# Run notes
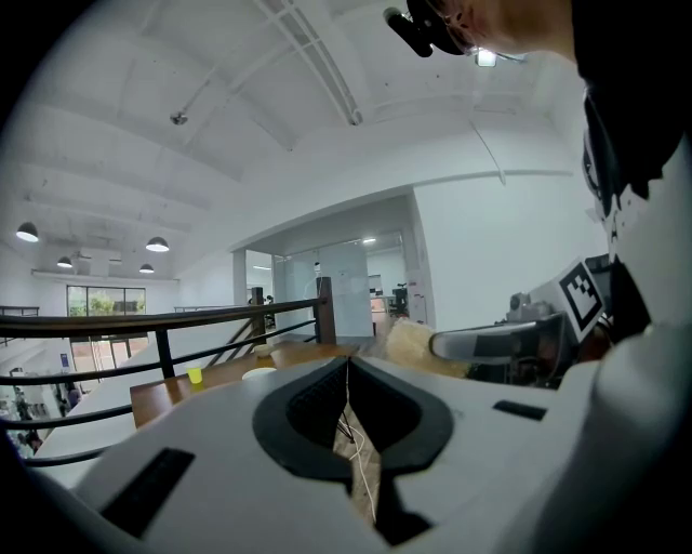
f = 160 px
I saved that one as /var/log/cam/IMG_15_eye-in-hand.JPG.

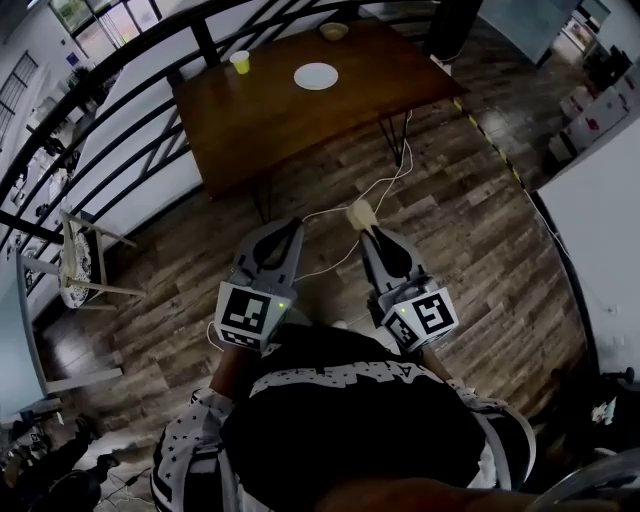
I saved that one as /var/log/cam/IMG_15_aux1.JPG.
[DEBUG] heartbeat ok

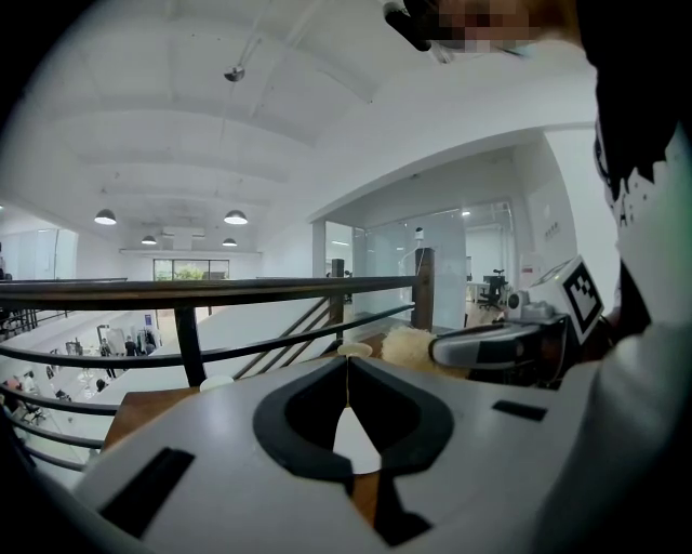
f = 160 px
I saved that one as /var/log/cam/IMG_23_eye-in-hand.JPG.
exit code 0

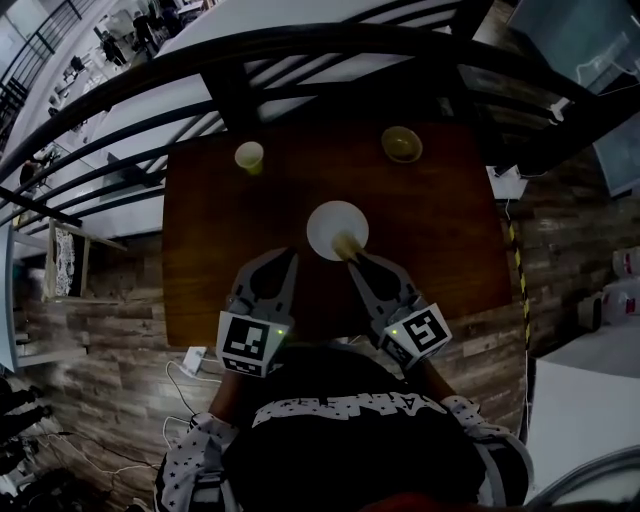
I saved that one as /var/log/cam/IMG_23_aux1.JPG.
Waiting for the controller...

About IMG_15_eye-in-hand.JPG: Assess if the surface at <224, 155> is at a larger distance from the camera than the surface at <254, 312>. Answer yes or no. yes
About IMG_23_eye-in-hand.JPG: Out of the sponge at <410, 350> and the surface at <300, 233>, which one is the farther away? surface at <300, 233>
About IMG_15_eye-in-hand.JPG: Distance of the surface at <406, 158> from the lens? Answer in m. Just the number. 1.61
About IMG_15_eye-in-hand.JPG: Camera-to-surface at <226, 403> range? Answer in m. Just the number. 0.04
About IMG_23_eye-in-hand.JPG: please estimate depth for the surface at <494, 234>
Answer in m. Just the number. 2.35
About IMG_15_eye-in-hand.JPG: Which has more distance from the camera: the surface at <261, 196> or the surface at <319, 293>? surface at <261, 196>
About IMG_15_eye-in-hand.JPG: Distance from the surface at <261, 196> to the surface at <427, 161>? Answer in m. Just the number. 2.67
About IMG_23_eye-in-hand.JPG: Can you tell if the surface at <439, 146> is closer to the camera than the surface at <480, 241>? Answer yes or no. yes
